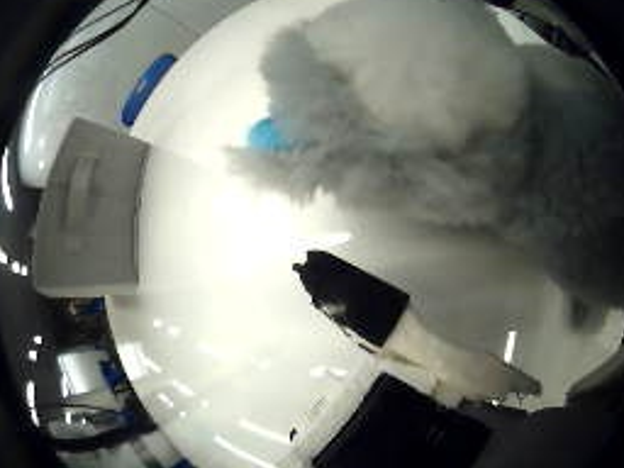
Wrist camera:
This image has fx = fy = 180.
Q1. Check which of the spot at pixel <242, 98> and the spot at pixel <279, 308> is farther from the camera. Tell me briefly.
A1. The spot at pixel <242, 98> is further.

Q2. Check which of the spot at pixel <281, 296> and the spot at pixel <166, 208> is farther from the camera. Tell me briefly.
A2. The spot at pixel <166, 208> is further.

Q3. Check which of the spot at pixel <208, 266> and the spot at pixel <288, 237> is farther from the camera. Tell me briefly.
A3. The spot at pixel <208, 266> is further.

Q4. Tell me how far into the scene the spot at pixel <240, 293> sits, measured from the camera. Roughly is fine. Tell me briefly.
A4. Looks like 10 cm.

Q5. The spot at pixel <281, 296> to the spot at pixel <166, 208>, how far? Roughly is fine. Tell me briefly.
A5. I'd say 16 cm.

Q6. Based on this photo, what's the distance between the spot at pixel <279, 308> and the spot at pixel <288, 237>? Roughly is fine. Tell me briefly.
A6. approx 4 cm

